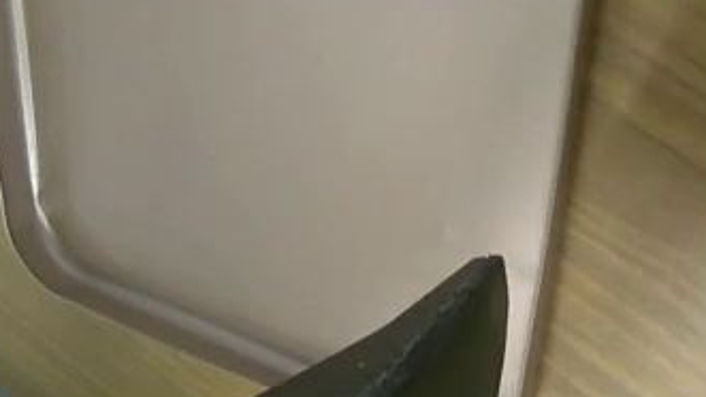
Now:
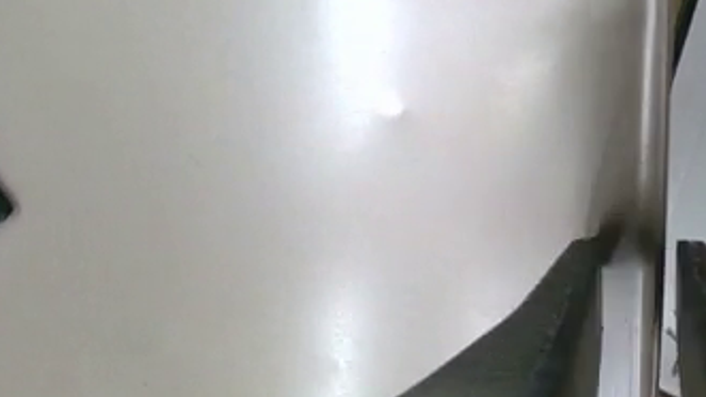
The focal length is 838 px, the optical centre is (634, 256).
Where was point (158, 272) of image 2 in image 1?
out of view
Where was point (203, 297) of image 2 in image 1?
out of view
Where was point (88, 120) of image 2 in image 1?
out of view
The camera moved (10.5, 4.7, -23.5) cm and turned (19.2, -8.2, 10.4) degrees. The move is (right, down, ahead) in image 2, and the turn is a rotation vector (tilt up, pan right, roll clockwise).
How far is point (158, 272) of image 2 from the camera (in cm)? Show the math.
Same point in image 1: out of view, so can't triangulate
Depth by eye ≈ 19.4 cm
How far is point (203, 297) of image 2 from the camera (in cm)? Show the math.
Same point in image 1: out of view, so can't triangulate
Depth by eye ≈ 19.2 cm
